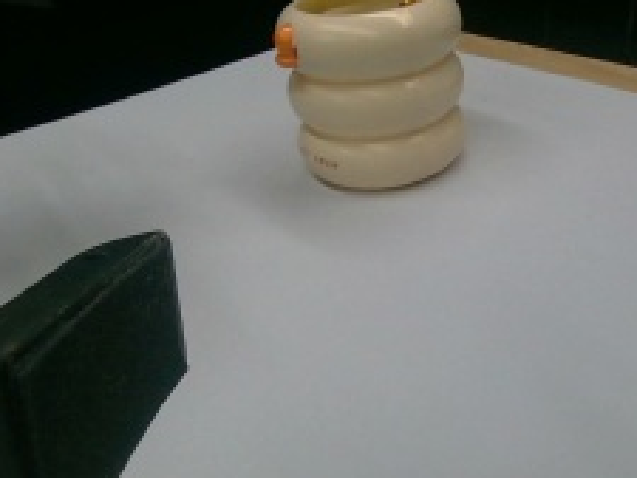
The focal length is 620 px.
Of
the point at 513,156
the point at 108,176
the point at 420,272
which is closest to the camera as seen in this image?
the point at 420,272

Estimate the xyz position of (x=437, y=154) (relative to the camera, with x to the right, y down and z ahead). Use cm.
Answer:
(6.8, -4.8, 34.3)

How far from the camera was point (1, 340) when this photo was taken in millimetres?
67

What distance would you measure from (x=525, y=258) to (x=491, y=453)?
111 millimetres

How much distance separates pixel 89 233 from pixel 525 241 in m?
0.239

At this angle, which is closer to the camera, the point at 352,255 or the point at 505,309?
the point at 505,309

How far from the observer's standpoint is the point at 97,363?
0.248ft

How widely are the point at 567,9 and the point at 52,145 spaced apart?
1258 millimetres

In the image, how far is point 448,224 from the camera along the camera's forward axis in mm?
314

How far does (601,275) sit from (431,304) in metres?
0.078

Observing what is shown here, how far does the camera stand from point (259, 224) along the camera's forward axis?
0.346 meters

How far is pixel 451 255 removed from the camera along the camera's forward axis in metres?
0.292

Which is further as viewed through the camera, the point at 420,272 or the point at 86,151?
the point at 86,151

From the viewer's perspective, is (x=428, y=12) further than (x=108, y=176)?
No

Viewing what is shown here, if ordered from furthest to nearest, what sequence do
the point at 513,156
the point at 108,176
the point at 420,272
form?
the point at 108,176, the point at 513,156, the point at 420,272

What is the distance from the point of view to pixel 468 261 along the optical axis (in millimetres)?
286

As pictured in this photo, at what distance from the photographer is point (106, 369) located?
0.077 metres

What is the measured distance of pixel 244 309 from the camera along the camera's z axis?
28.6 centimetres

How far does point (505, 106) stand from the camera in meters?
0.428

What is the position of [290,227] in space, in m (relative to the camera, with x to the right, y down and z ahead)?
(-0.013, -0.006, 0.338)

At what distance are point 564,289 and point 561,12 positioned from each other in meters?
1.316

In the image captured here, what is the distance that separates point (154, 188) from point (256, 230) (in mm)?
95

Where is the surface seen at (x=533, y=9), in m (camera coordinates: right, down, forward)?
(0.499, -0.535, 1.364)
